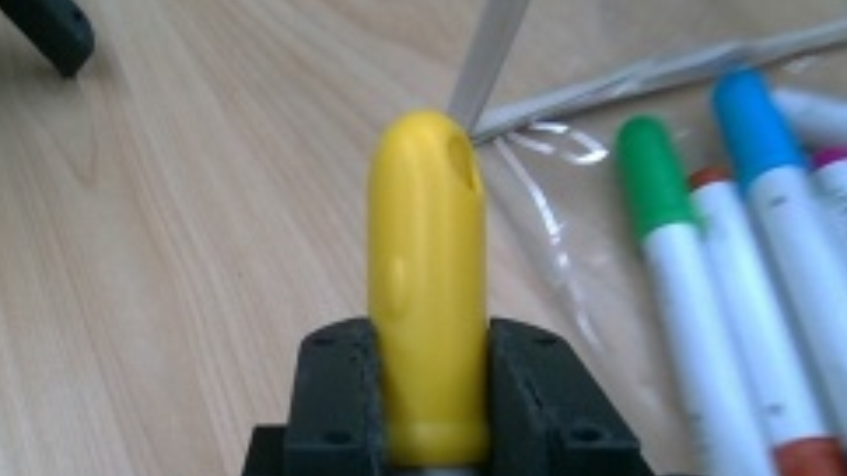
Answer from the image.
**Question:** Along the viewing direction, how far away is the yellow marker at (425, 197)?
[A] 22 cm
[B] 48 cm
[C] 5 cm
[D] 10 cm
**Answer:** D

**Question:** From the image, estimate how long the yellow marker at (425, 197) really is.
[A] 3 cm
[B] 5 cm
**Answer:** B

